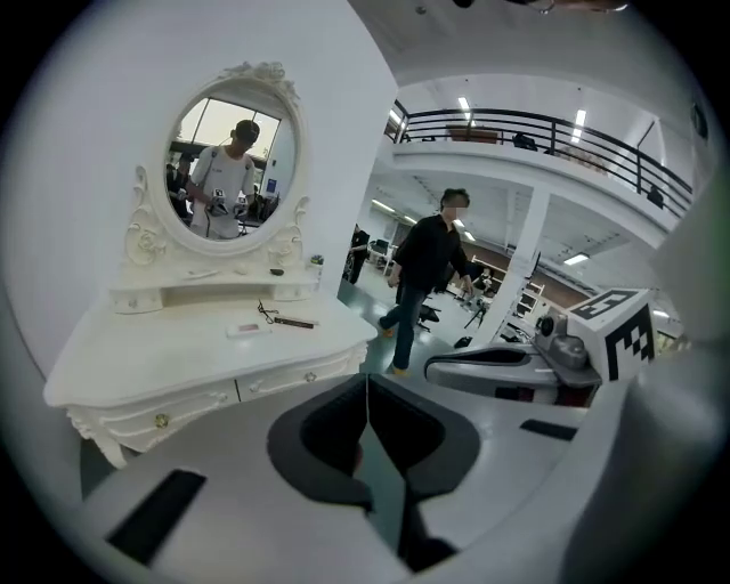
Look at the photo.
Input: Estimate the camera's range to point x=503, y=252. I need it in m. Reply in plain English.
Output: Measured from the camera, point x=503, y=252 is 4.56 metres away.
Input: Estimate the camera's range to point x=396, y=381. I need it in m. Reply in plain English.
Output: Measured from the camera, point x=396, y=381 is 0.09 metres away.
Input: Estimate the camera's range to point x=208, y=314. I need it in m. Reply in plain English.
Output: Measured from the camera, point x=208, y=314 is 0.41 metres away.
